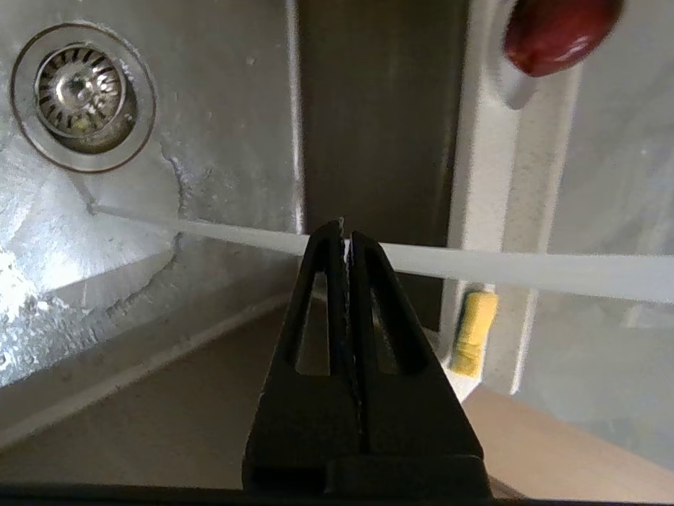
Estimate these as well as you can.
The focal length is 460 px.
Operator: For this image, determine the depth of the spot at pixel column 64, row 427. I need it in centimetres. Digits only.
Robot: 39.2
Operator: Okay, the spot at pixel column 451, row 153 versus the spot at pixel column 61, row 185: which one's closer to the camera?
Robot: spot at pixel column 61, row 185
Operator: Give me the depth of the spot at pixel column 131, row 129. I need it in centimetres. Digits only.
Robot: 40.7
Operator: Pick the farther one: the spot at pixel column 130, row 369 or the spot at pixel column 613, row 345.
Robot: spot at pixel column 613, row 345
